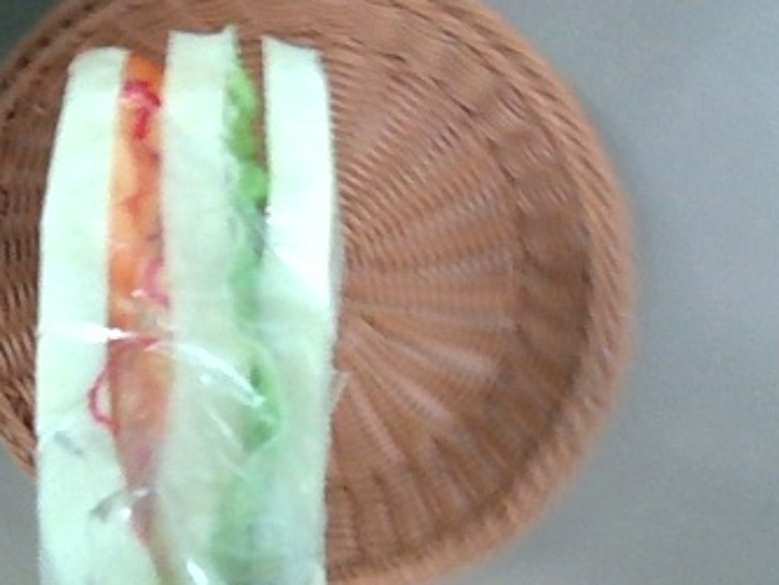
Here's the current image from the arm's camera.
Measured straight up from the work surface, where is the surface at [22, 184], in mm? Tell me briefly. It's 35 mm up.
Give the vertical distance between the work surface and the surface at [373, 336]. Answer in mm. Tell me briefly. It's 19 mm up.
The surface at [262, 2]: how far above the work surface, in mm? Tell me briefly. Its height is 36 mm.
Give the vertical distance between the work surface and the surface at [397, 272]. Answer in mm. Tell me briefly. Its height is 19 mm.
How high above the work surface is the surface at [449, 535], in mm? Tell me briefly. Its height is 49 mm.
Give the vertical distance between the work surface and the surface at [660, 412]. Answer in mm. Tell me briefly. Its height is 0 mm.
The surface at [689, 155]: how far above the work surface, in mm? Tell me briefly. Its height is 0 mm.
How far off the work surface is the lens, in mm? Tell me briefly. It's 409 mm up.
